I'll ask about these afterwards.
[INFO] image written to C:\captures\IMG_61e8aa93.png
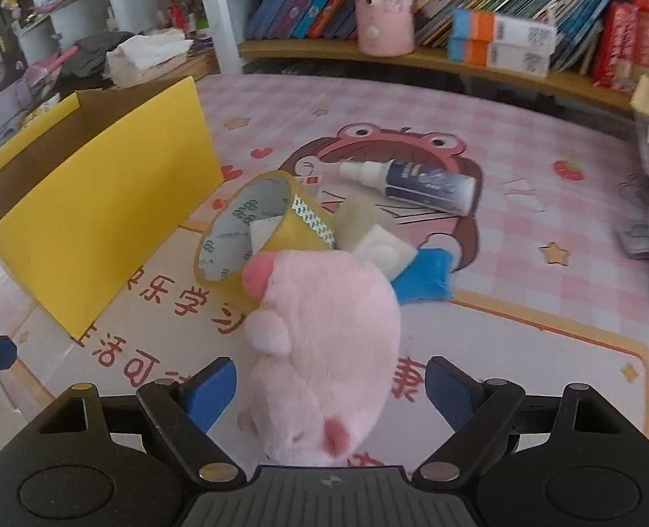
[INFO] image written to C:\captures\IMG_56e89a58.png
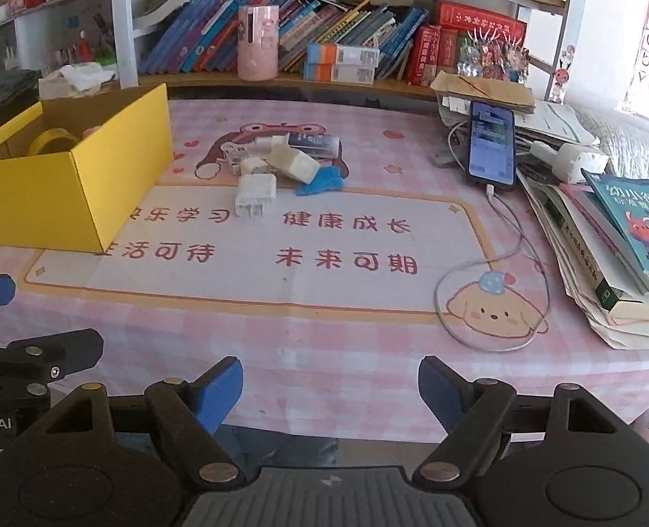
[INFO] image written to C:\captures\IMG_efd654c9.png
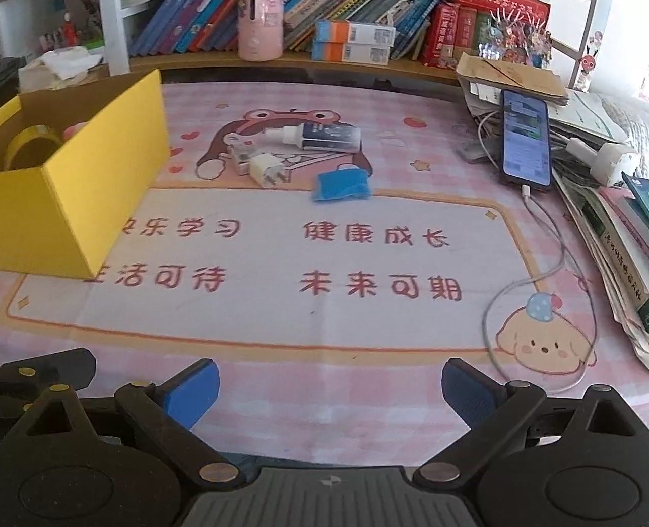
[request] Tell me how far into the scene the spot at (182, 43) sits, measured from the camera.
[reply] 66.6 cm.
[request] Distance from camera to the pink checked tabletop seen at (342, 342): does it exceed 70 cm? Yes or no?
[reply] No.
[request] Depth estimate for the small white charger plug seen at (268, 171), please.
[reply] 38.1 cm.
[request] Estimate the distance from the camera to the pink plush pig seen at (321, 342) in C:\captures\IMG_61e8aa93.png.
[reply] 14.7 cm.
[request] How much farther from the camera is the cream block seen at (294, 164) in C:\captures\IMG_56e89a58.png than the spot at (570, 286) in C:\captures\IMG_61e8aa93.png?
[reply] 18.8 cm.
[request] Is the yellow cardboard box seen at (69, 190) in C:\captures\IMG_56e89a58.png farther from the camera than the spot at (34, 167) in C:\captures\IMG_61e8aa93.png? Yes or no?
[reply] No.
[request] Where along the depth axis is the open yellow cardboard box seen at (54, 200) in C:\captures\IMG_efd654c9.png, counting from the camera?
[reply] 22.5 cm.
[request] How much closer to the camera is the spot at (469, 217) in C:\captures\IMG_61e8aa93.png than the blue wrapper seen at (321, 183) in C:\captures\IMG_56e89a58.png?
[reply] 15.2 cm.
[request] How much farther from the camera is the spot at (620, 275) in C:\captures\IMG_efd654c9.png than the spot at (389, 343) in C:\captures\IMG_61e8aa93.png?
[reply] 17.2 cm.
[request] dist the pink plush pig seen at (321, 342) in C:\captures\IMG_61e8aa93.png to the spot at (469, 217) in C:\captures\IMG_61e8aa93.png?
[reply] 20.5 cm.
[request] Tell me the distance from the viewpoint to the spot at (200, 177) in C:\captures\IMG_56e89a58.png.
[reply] 46.8 cm.
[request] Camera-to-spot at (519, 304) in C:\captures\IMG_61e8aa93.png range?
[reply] 23.2 cm.
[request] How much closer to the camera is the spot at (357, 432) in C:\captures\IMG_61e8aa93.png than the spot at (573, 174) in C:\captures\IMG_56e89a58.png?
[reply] 28.0 cm.
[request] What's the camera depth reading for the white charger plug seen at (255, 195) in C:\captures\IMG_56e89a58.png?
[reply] 39.5 cm.
